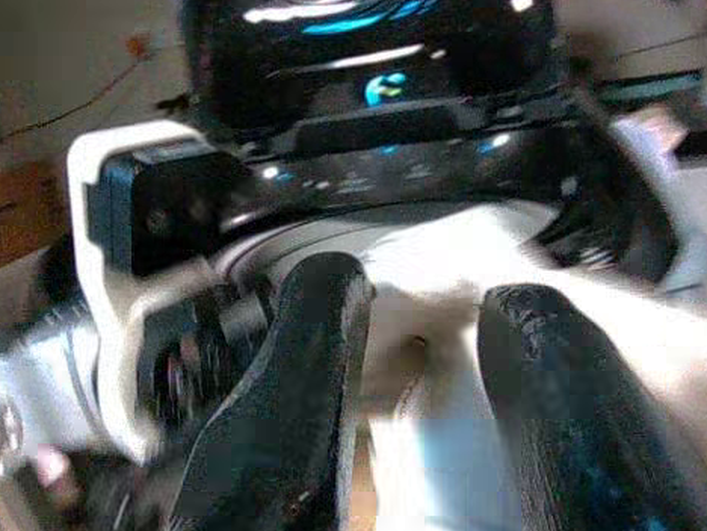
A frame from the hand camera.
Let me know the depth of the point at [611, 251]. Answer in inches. roughly 17.5 inches
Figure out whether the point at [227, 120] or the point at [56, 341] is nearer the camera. the point at [56, 341]
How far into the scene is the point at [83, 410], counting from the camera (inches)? roughly 9.4 inches
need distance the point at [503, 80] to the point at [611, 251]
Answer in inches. roughly 13.2 inches
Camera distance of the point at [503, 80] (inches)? roughly 27.8 inches
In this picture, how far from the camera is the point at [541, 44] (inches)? roughly 26.7 inches
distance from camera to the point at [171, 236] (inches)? roughly 8.1 inches
